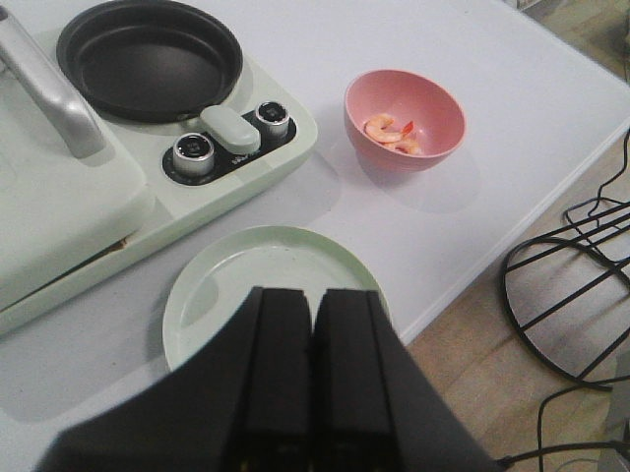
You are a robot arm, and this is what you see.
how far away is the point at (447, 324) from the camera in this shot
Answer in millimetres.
1355 millimetres
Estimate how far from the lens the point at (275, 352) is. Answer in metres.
0.088 metres
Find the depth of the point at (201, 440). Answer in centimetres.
6.3 centimetres
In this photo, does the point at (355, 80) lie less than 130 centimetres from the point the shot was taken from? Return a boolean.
True
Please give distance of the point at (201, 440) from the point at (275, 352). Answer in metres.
0.027 metres
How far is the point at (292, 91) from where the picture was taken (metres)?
0.591 metres
